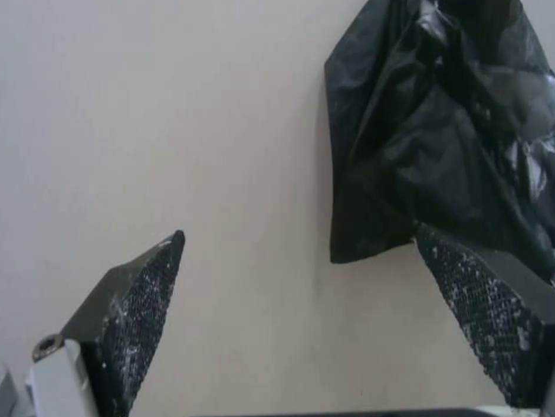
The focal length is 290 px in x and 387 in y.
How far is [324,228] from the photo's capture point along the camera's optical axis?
1.651ft

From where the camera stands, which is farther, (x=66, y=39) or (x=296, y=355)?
(x=296, y=355)

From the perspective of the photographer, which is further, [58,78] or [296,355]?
[296,355]

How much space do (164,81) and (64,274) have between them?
29.7 centimetres

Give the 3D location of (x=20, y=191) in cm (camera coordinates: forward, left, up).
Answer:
(43.1, 39.2, 2.0)

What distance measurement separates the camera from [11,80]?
0.396 metres

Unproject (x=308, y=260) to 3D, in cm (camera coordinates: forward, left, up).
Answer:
(51.4, -5.7, -7.0)

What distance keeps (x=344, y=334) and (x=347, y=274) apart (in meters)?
0.093

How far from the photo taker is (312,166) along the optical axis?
0.475m

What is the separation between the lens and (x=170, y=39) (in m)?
0.403

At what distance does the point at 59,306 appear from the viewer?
1.591 ft

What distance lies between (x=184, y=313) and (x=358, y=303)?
323mm

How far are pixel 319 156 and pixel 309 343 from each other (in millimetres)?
269

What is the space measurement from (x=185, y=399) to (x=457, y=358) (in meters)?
0.557

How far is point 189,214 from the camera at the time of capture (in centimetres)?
47.1

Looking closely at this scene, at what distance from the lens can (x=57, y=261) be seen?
465 millimetres

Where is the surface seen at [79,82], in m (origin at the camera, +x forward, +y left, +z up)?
(0.405, 0.282, 0.134)

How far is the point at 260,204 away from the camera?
1.576 feet

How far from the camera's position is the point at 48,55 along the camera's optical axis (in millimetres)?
393

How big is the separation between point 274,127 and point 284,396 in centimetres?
39.3
